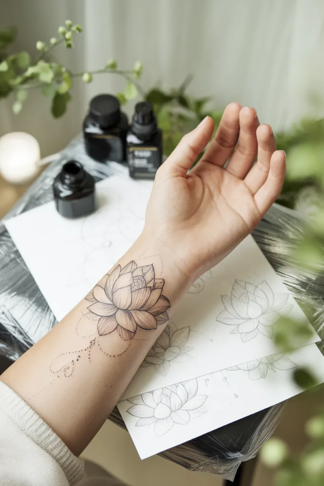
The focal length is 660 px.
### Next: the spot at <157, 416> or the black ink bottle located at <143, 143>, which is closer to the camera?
The spot at <157, 416>

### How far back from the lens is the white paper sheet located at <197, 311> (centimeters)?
58.8 cm

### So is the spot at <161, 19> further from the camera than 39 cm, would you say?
Yes

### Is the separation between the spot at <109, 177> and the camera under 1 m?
Yes

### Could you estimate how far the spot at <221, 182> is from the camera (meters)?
0.621 m

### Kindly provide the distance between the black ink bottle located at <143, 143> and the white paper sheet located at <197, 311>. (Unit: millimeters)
176 mm

